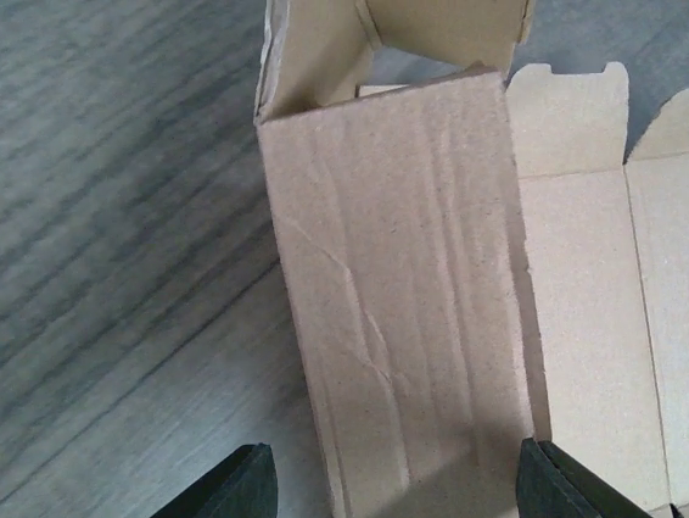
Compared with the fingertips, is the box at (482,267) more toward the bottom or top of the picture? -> The box at (482,267) is closer to the top edge than the fingertips.
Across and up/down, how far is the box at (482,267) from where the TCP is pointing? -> That's 1.7 cm right and 3.7 cm up.
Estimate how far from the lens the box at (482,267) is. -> Maybe 9.4 cm.
